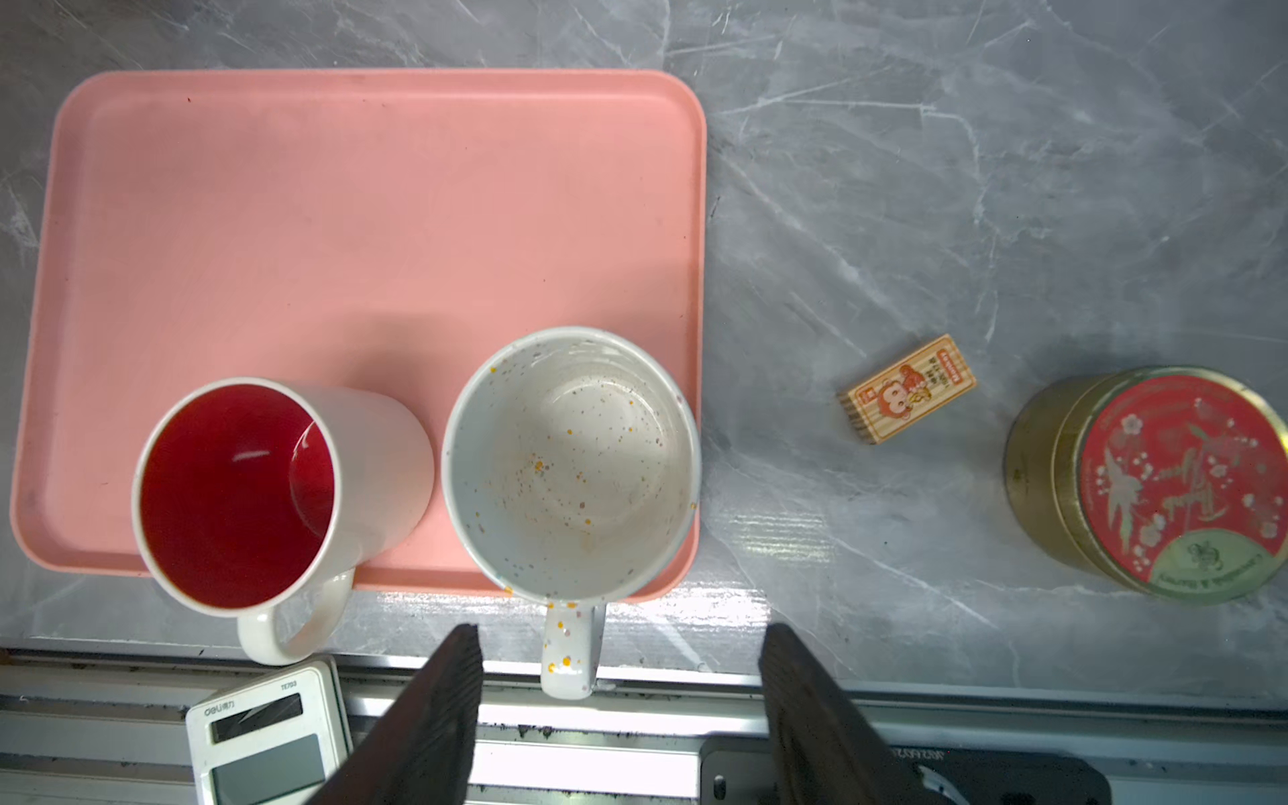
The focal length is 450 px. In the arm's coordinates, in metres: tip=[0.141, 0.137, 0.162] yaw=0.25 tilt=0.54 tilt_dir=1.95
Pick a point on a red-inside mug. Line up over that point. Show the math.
Red-inside mug: pixel (237, 495)
Going straight down, the gripper lands at: (636, 565)
Gap right in the picture ≈ -0.190 m
Gap up in the picture ≈ 0.013 m
Picture right, in the arm's axes = (cos(yaw), sin(yaw)) = (cos(0.25), sin(0.25)) = (0.969, 0.247)
Picture up, in the arm's axes = (-sin(yaw), cos(yaw)) = (-0.247, 0.969)
Move = gap right * picture right + gap up * picture up = -0.190 * (0.969, 0.247) + 0.013 * (-0.247, 0.969) = (-0.187, -0.034) m
Goal = tip + move = (0.141, 0.137) + (-0.187, -0.034) = (-0.046, 0.103) m
Length of the move = sqrt((-0.187)^2 + (-0.034)^2) = 0.190 m
Already lined up (within 0.02 m)? 0.190 >= 0.02, so no
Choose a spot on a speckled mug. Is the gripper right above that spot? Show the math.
Speckled mug: pixel (571, 467)
Going straight down, the gripper lands at: (636, 565)
Gap right in the picture ≈ -0.040 m
Gap up in the picture ≈ 0.023 m
Picture right, in the arm's axes = (cos(yaw), sin(yaw)) = (cos(0.25), sin(0.25)) = (0.969, 0.247)
Picture up, in the arm's axes = (-sin(yaw), cos(yaw)) = (-0.247, 0.969)
Move = gap right * picture right + gap up * picture up = -0.040 * (0.969, 0.247) + 0.023 * (-0.247, 0.969) = (-0.044, 0.012) m
Goal = tip + move = (0.141, 0.137) + (-0.044, 0.012) = (0.097, 0.149) m
Length of the move = sqrt((-0.044)^2 + 0.012^2) = 0.046 m
Lined up (within 0.02 m)? 0.046 >= 0.02, so no
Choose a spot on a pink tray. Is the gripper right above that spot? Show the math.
Pink tray: pixel (349, 208)
Going straight down, the gripper lands at: (636, 565)
Gap right in the picture ≈ -0.171 m
Gap up in the picture ≈ 0.162 m
Picture right, in the arm's axes = (cos(yaw), sin(yaw)) = (cos(0.25), sin(0.25)) = (0.969, 0.247)
Picture up, in the arm's axes = (-sin(yaw), cos(yaw)) = (-0.247, 0.969)
Move = gap right * picture right + gap up * picture up = -0.171 * (0.969, 0.247) + 0.162 * (-0.247, 0.969) = (-0.206, 0.115) m
Goal = tip + move = (0.141, 0.137) + (-0.206, 0.115) = (-0.065, 0.252) m
Length of the move = sqrt((-0.206)^2 + 0.115^2) = 0.236 m
Lined up (within 0.02 m)? 0.236 >= 0.02, so no
